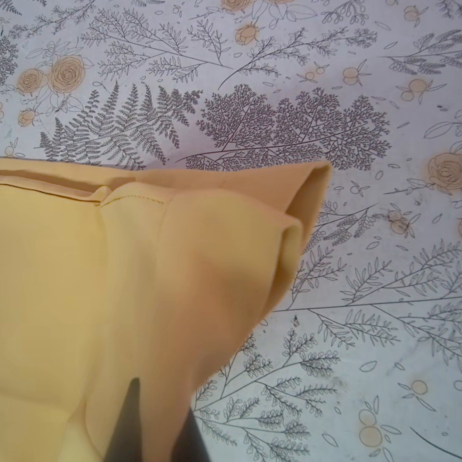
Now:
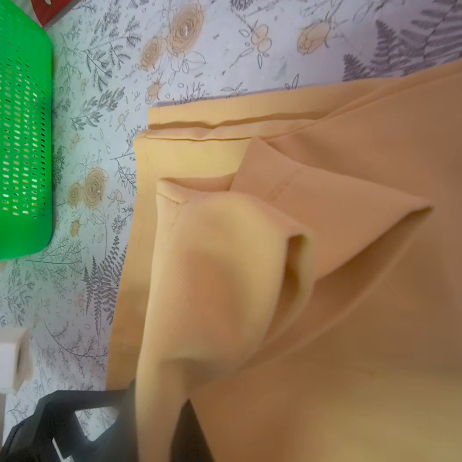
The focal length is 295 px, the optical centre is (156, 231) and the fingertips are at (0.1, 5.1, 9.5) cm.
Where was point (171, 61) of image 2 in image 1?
out of view
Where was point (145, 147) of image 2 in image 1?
out of view
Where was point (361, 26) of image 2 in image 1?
[48, 119]
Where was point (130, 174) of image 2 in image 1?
out of view
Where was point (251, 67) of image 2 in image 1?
out of view
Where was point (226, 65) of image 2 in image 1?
out of view
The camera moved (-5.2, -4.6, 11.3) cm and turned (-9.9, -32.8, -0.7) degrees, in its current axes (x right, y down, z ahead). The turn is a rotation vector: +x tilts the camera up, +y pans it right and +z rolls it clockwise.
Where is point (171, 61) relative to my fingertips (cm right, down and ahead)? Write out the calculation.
Same point in image 1: out of view, so can't triangulate
Depth by eye ≈ 26.8 cm
Right of the camera ≈ 1.3 cm
Down from the camera ≈ -14.4 cm
From the fingertips = (right, down, depth) - fingertips = (1.3, -14.4, 26.8) - (0.1, 5.1, 9.5) = (1.2, -19.5, 17.3) cm
Between the fingers? no
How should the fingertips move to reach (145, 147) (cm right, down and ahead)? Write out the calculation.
Same point in image 1: out of view, so can't triangulate
Depth by eye ≈ 27.0 cm
Right of the camera ≈ -1.0 cm
Down from the camera ≈ -7.2 cm
From the fingertips = (right, down, depth) - fingertips = (-1.0, -7.2, 27.0) - (0.1, 5.1, 9.5) = (-1.1, -12.3, 17.5) cm
Between the fingers? no
